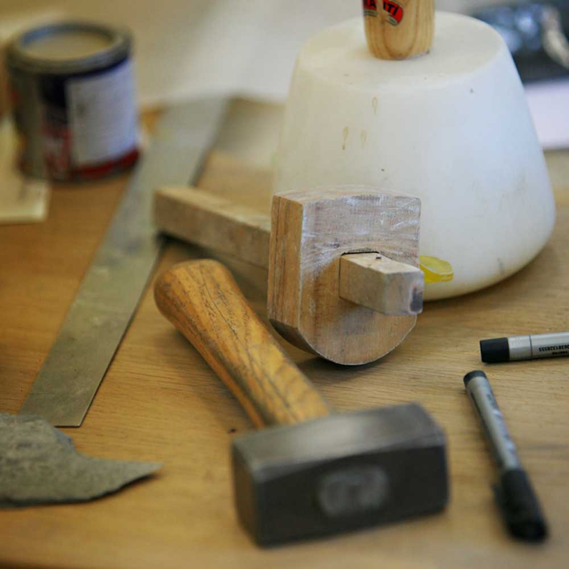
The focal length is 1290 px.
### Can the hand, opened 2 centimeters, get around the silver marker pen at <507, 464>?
Yes.

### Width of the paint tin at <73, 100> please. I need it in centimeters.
8.6

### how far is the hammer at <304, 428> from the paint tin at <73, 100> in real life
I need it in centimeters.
41.3

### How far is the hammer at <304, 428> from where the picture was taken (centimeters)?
55.3

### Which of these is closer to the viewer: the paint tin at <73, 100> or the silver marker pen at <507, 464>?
silver marker pen

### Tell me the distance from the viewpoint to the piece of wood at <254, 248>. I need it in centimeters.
73.1

